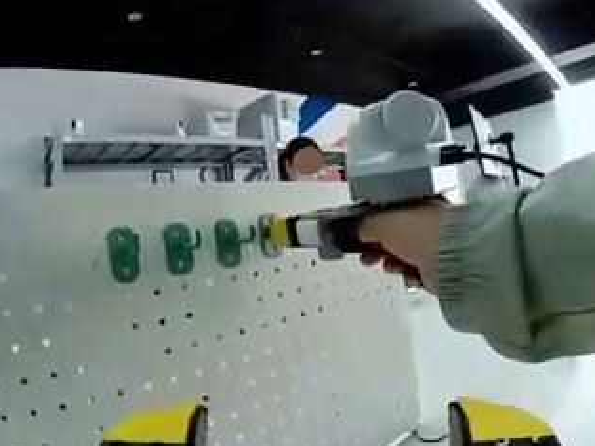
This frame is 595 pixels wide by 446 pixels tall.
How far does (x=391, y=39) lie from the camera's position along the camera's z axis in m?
3.547

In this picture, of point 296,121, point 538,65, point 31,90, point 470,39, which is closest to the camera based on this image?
point 31,90

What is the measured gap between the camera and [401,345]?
52.8cm

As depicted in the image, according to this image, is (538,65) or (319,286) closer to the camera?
(319,286)

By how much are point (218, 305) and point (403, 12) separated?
3.499m

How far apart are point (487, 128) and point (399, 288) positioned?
1.968 meters

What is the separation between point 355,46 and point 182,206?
12.142ft

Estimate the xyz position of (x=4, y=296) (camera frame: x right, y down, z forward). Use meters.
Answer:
(-0.216, 0.054, 0.236)

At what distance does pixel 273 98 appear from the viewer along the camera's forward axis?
3163mm

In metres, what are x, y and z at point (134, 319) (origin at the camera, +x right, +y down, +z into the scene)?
(-0.133, 0.078, 0.304)

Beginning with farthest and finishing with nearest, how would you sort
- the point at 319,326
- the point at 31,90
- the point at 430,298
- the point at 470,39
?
the point at 470,39
the point at 31,90
the point at 430,298
the point at 319,326

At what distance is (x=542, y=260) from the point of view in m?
0.185

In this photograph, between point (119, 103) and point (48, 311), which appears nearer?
point (48, 311)

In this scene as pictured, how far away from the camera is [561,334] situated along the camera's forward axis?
0.610ft

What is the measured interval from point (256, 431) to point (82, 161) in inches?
100.23

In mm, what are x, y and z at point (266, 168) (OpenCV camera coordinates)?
(-252, -430, 3184)

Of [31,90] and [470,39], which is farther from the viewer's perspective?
[470,39]

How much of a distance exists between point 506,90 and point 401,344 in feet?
18.187

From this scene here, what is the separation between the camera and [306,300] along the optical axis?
1.396ft

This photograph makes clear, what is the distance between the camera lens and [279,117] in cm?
314.1

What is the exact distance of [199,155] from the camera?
2974 millimetres

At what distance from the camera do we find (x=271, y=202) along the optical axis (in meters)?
0.412

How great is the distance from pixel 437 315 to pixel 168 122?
99.92 inches
